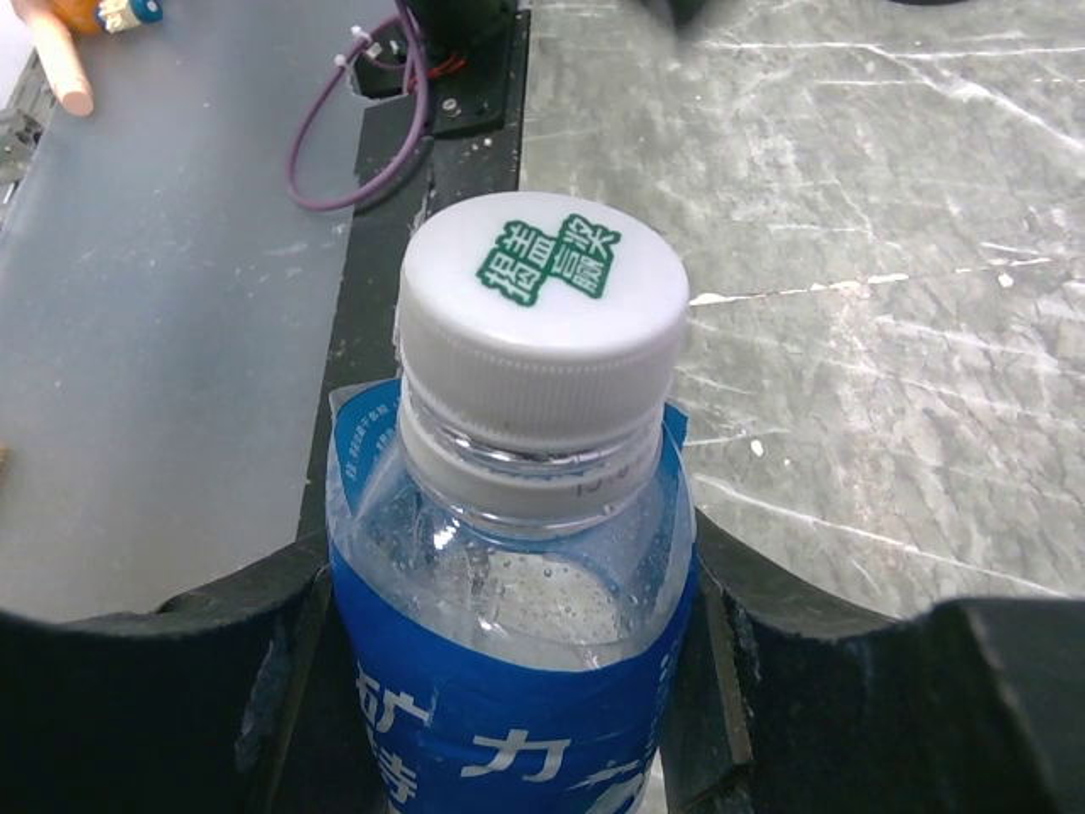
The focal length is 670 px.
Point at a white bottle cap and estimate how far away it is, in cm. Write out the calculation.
Pixel: (545, 301)
Edges: (399, 308), (683, 339)
Apparent size = √((683 − 399)² + (339 − 308)²) = 286 px
Physical size ≈ 2.7 cm
Depth = focal length × physical size / apparent size = 670 × 2.7 / 286 = 6.3 cm
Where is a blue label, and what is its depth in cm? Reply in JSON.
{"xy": [472, 730], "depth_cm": 7.6}
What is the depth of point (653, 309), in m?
0.06
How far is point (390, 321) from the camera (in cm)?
41.4
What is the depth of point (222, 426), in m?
0.42
